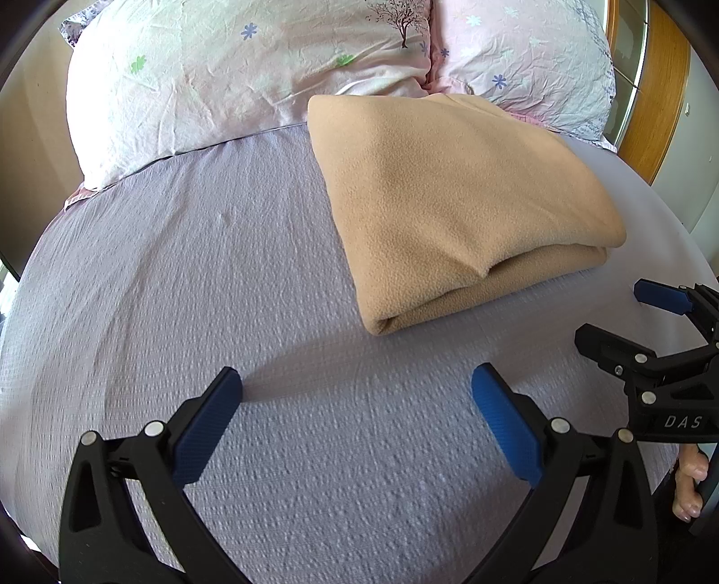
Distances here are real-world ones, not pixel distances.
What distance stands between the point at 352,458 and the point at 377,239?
9.3cm

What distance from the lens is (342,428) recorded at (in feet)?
0.339

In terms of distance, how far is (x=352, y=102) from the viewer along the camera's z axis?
0.575 ft

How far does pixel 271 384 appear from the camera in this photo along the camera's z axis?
0.114 m

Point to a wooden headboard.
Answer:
(656, 99)

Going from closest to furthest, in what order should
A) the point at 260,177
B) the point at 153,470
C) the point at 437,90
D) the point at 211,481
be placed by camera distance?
the point at 153,470 < the point at 211,481 < the point at 260,177 < the point at 437,90

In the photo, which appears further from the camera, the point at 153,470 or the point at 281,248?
the point at 281,248

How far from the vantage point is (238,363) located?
0.121 m

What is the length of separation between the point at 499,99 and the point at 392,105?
0.989 feet

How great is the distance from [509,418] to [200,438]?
10.2 cm

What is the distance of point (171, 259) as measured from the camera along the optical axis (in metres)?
0.165

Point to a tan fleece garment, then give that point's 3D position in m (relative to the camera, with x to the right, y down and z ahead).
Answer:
(454, 197), at (0.046, -0.049, 0.123)

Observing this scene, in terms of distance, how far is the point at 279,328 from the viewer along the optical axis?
0.132 m

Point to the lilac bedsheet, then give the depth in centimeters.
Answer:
(224,279), 15.3 centimeters

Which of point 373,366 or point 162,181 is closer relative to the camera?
point 373,366

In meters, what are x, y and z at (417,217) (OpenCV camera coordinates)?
(0.026, -0.037, 0.120)

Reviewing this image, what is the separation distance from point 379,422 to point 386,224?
8.5 cm

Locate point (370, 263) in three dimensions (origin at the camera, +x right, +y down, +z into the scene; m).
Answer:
(0.005, -0.015, 0.119)

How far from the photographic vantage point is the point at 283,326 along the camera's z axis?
5.21 inches

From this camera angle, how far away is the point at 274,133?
270mm
